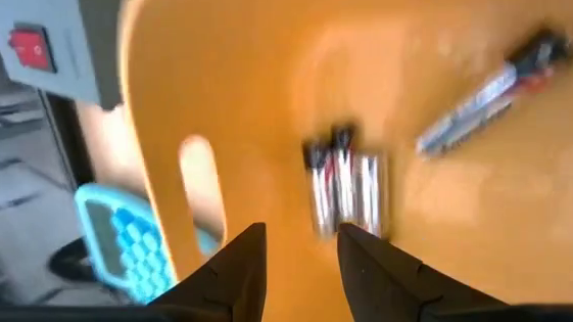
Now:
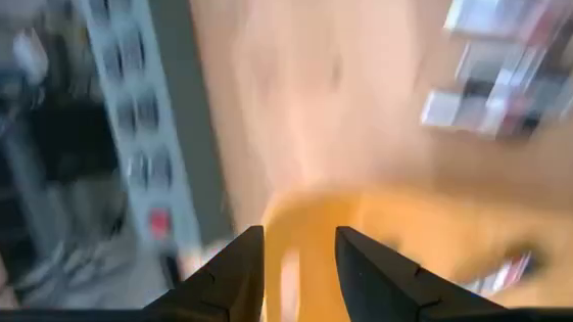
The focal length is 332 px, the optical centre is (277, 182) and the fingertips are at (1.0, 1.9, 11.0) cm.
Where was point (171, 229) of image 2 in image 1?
[56, 72]
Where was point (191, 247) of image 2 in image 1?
[91, 106]
